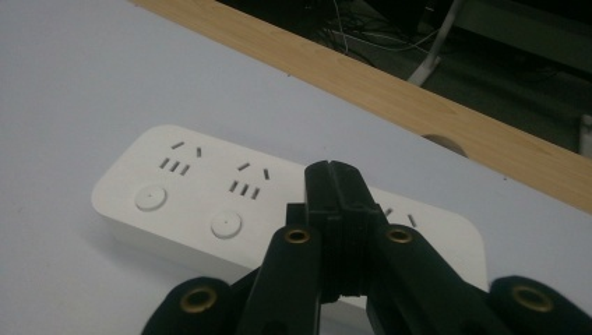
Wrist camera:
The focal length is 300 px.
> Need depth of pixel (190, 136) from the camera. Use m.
0.184 meters
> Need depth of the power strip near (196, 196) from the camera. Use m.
0.158 meters
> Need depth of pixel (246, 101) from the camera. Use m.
0.256 meters
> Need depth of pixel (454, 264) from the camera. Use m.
0.151 meters
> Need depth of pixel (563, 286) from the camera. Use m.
0.185 meters
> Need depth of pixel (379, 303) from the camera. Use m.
0.069 meters
